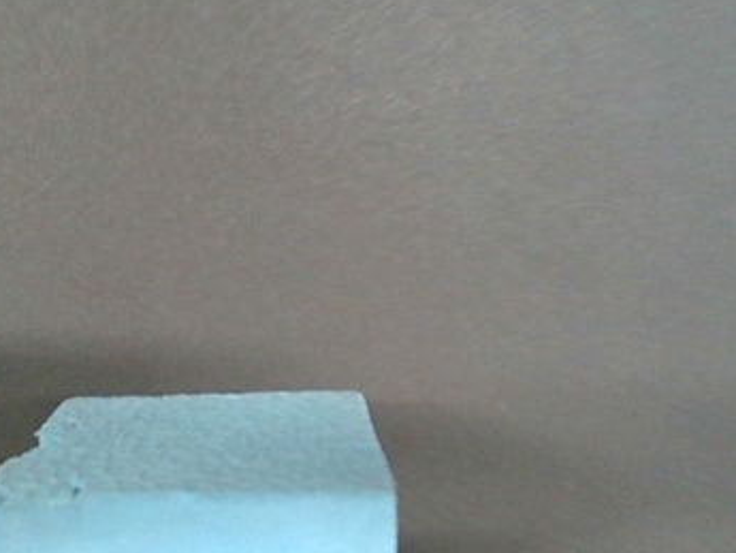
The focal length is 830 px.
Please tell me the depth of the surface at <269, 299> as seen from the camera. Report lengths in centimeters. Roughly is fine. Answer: 19 cm or so.
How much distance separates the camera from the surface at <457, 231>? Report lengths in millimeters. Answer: Approximately 195 mm.
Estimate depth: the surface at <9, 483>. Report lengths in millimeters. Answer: Estimated at 109 mm.
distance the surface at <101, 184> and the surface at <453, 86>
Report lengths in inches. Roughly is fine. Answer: I get 3 in.
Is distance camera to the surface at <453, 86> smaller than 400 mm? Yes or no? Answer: Yes.
